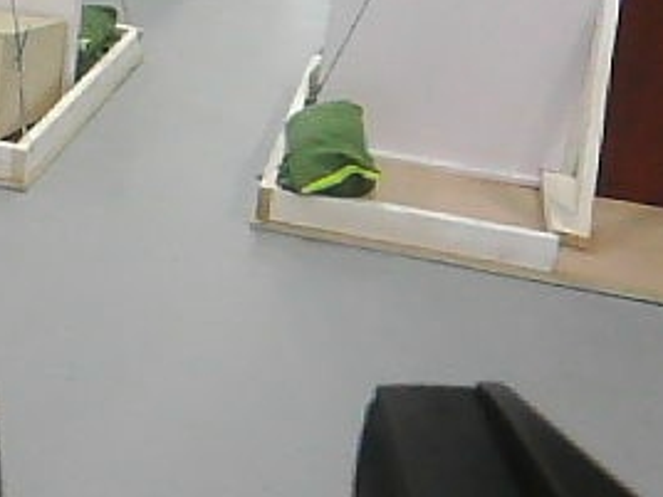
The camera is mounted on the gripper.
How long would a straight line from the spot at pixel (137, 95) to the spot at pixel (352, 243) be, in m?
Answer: About 1.01m.
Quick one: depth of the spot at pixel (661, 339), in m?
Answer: About 2.52m.
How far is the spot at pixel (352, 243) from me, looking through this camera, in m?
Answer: About 2.70m.
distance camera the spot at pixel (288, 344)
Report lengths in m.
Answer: About 2.23m.
